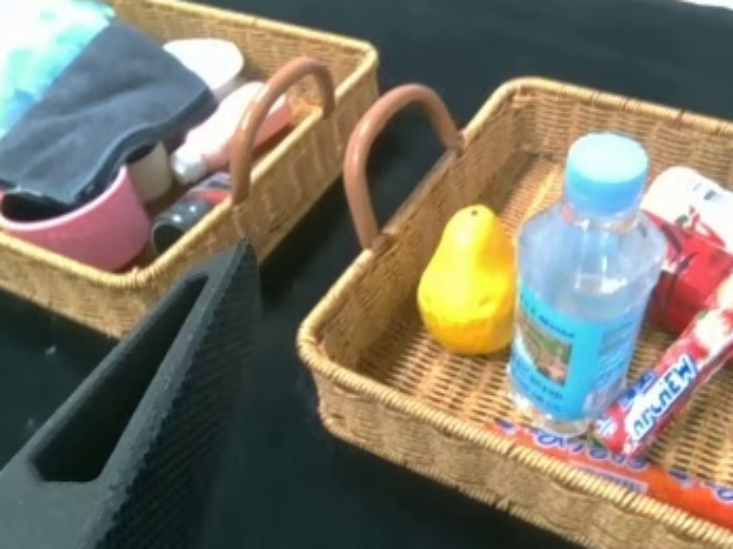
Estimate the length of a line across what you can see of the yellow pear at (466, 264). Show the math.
True size ≈ 8.4 cm
Edges: (466, 209), (466, 352)
Apparent size = 352 − 209 = 143 px
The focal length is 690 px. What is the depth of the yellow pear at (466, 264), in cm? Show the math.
Depth = focal length × true size / apparent size = 690 × 8.4 / 143 = 40.5 cm
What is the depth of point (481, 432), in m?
0.324
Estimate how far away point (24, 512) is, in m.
0.075
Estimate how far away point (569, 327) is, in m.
0.317
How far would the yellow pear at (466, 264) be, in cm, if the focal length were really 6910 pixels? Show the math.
Depth = focal length × true size / apparent size = 6910 × 8.4 / 143 = 405.9 cm
